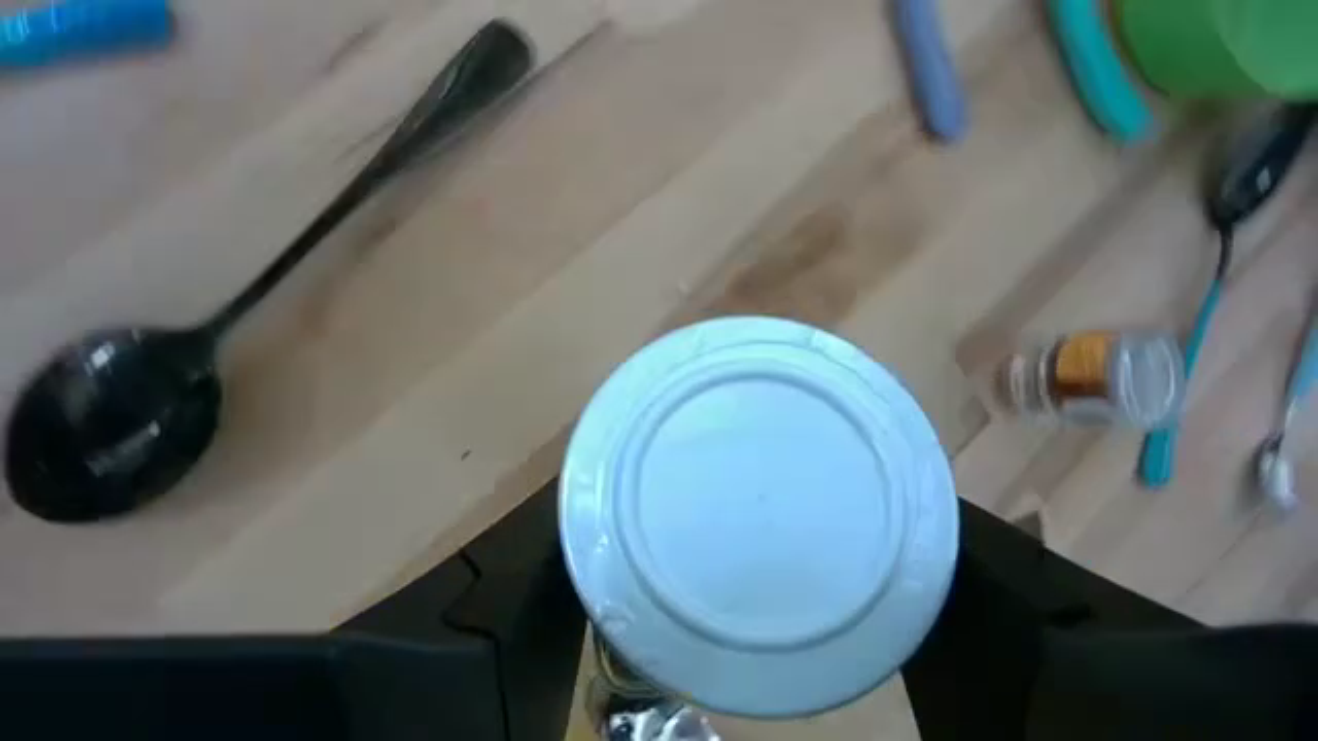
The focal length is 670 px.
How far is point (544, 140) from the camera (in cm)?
22.7
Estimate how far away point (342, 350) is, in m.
0.212
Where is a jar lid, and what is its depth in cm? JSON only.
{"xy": [756, 495], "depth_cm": 7.3}
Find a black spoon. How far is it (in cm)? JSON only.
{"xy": [116, 410], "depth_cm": 18.0}
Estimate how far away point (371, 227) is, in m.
0.211
